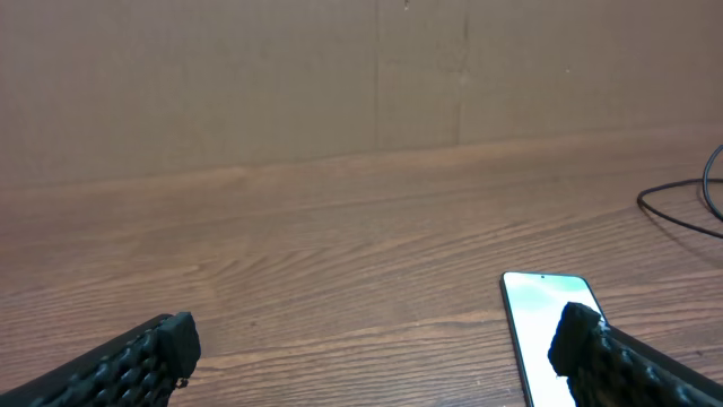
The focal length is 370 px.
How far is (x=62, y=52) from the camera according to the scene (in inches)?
19.11

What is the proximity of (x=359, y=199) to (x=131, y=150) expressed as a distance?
14.35 inches

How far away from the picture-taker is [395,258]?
38.4cm

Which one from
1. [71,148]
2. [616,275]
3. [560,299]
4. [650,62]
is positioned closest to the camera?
[560,299]

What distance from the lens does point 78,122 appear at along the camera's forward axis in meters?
0.527

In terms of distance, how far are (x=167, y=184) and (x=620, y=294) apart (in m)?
0.579

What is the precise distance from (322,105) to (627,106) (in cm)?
57.3

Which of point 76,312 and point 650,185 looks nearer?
point 76,312

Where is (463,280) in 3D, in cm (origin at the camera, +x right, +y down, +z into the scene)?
(9.7, 7.3, 35.1)

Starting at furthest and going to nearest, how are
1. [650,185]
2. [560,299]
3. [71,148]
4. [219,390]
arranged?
[71,148], [650,185], [560,299], [219,390]

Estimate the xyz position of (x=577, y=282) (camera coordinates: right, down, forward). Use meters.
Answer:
(0.196, 0.070, 0.330)

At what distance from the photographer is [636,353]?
6.7cm

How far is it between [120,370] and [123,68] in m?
0.567

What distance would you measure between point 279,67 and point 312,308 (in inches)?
14.76

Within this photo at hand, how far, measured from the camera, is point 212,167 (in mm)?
593

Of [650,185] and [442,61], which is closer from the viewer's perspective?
[650,185]

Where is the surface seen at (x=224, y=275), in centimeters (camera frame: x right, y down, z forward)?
(-13.9, 7.1, 36.9)

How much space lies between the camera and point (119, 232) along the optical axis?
44.0cm

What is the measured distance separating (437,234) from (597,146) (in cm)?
40.0

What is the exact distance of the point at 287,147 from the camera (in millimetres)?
602

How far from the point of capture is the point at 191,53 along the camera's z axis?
1.687 ft

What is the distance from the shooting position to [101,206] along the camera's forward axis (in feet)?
1.626

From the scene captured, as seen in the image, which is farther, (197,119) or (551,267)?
(197,119)
